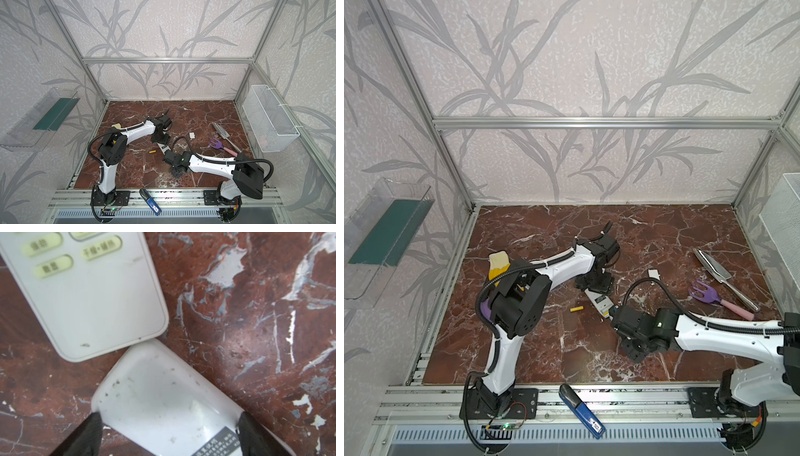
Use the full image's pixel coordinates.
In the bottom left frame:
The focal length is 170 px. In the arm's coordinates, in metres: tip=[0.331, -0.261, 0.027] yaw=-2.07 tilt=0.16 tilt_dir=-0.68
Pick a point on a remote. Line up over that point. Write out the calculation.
Remote: pixel (165, 397)
Spot straight below the gripper: (168, 424)
Error right in the picture ≈ -0.002 m
Error up in the picture ≈ 0.017 m
Picture right, in the arm's axes = (cos(yaw), sin(yaw)) = (cos(-2.07), sin(-2.07)) = (-0.479, -0.878)
Picture up, in the arm's axes = (-sin(yaw), cos(yaw)) = (0.878, -0.479)
Move = error right · picture right + error up · picture up = -0.002 · (-0.479, -0.878) + 0.017 · (0.878, -0.479) = (0.016, -0.006) m
Target = tip + move = (0.331, -0.261) + (0.016, -0.006) = (0.347, -0.267) m
Length of the move = √(0.016² + (-0.006)²) = 0.017 m
Lined up to begin with (within 0.02 m)? 0.017 < 0.02, so yes
